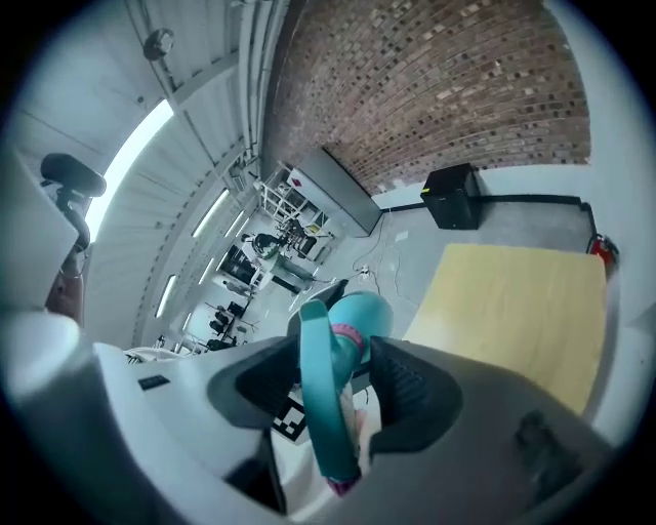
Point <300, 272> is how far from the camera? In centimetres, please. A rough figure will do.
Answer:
311 cm.
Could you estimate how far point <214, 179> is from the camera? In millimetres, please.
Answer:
2475 mm.
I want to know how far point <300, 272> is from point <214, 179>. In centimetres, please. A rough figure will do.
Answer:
263 cm.
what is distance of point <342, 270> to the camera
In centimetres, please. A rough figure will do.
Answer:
266 cm.
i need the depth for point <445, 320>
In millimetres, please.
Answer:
446 mm.
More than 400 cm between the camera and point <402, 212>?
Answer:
No.
